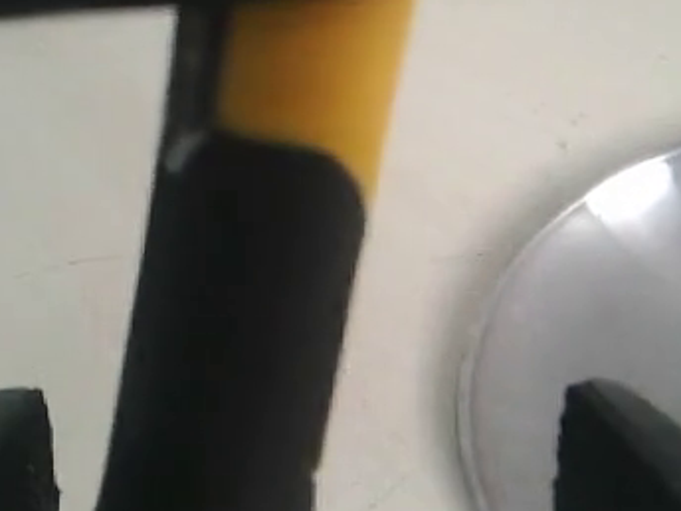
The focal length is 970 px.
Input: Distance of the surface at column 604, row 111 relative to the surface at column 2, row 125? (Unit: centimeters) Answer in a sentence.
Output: Between the surface at column 2, row 125 and the surface at column 604, row 111, the distance is 40.2 cm.
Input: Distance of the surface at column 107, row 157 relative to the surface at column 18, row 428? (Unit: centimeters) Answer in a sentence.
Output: Between the surface at column 18, row 428 and the surface at column 107, row 157, the distance is 47.0 cm.
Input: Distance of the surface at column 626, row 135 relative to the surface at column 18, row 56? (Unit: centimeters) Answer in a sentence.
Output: Between the surface at column 18, row 56 and the surface at column 626, row 135, the distance is 45.9 cm.
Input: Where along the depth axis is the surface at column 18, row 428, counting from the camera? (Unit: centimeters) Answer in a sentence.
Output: The camera is separated from the surface at column 18, row 428 by 10.5 cm.
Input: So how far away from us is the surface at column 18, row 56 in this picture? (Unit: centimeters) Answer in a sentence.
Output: The surface at column 18, row 56 appears at a camera distance of 68.5 cm.
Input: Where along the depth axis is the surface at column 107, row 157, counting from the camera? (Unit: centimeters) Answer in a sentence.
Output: The surface at column 107, row 157 lies at roughly 55.7 cm from the camera.
